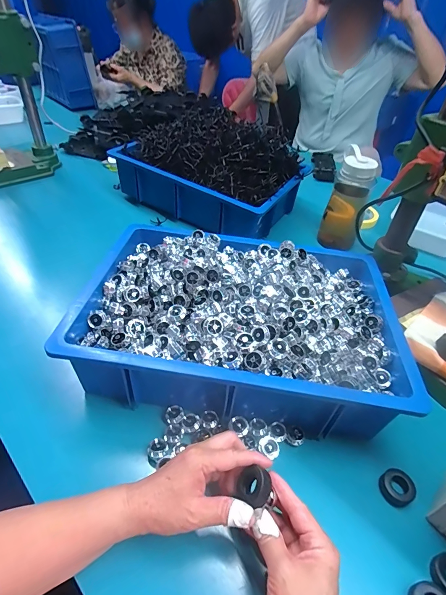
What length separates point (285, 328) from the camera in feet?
1.359

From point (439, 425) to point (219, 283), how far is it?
1.301ft

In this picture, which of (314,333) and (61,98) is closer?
(314,333)

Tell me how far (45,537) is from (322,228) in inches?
30.67

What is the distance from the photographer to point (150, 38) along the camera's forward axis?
2.141m

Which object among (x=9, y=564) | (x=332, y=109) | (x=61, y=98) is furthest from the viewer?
(x=61, y=98)

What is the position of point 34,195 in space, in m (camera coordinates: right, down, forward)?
(-0.590, -0.318, 1.032)

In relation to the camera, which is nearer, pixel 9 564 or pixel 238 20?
pixel 9 564

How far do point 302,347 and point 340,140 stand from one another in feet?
4.709

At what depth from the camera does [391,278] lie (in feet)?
2.094

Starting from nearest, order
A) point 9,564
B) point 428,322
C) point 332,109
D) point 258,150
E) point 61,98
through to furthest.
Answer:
point 9,564 → point 428,322 → point 258,150 → point 332,109 → point 61,98

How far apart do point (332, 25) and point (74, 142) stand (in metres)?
1.178

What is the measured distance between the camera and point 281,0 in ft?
6.418

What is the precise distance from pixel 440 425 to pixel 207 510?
15.53 inches

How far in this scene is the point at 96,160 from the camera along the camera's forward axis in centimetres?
114.2

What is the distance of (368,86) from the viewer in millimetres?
1465

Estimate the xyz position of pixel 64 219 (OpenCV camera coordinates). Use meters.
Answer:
(-0.505, -0.246, 1.050)

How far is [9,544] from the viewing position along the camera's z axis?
29.2 cm

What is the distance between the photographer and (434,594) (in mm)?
324

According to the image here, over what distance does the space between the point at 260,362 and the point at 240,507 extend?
0.145 metres

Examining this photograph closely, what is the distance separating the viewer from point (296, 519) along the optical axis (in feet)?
1.035

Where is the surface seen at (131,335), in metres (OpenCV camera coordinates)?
(-0.127, 0.052, 0.458)
